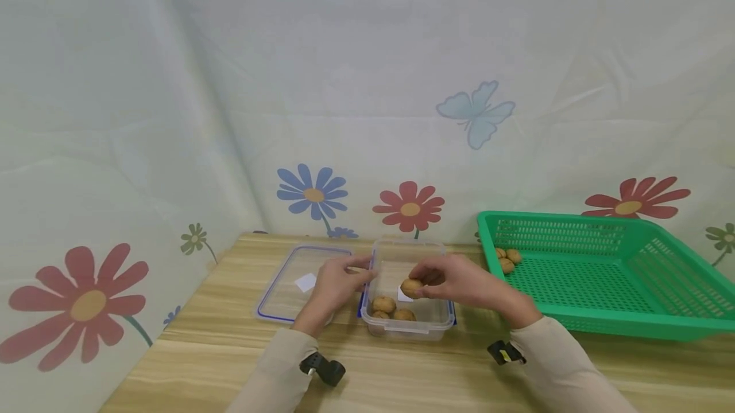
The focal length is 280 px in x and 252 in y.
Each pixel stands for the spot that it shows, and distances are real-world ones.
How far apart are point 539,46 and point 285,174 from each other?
0.484 metres

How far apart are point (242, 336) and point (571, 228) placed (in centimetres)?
66.8

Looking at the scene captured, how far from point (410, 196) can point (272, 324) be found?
0.367 m

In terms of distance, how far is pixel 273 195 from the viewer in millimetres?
622

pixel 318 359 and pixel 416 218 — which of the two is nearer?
pixel 318 359

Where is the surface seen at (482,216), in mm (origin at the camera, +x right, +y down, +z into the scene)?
(227, 20, 588)

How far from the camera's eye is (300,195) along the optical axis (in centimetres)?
60.8

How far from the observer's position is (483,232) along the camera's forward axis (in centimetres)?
53.7

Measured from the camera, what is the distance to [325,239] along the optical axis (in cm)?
69.0

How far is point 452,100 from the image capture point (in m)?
0.448

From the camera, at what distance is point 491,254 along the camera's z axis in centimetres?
49.0

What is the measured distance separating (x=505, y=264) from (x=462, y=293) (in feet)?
0.767

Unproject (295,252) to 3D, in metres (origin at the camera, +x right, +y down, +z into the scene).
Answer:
(-0.176, 0.111, 0.630)

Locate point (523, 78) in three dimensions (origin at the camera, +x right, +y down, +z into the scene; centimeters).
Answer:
(22.5, -21.6, 42.4)

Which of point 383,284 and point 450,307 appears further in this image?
point 383,284

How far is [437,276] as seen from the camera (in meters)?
0.464

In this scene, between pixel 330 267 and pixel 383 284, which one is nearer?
pixel 330 267

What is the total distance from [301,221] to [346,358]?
346 mm

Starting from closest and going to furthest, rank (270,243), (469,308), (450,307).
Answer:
(450,307) < (469,308) < (270,243)

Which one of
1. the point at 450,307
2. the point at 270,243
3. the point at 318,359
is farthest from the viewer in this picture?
the point at 270,243

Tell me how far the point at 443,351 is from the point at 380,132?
411 mm

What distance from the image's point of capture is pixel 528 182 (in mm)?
544

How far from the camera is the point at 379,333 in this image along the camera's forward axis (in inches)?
18.50
